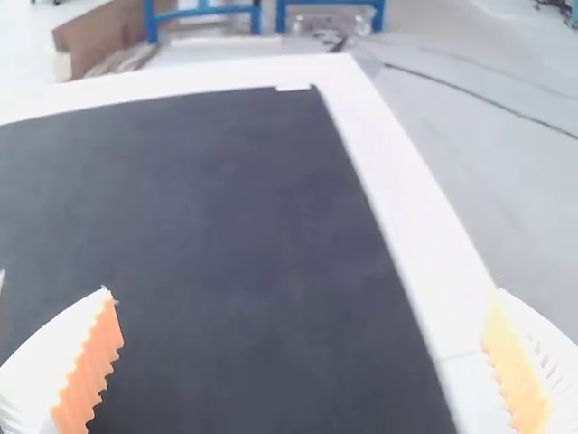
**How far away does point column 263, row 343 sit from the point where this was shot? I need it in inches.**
20.5 in.

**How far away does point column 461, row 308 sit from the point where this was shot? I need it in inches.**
22.8 in.

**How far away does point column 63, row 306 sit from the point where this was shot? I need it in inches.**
21.1 in.

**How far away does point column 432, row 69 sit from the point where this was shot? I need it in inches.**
116.6 in.

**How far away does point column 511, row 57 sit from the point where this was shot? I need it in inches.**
130.8 in.

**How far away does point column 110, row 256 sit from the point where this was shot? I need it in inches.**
23.6 in.

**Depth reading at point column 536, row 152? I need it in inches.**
91.8 in.

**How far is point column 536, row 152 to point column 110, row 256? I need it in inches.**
92.3 in.

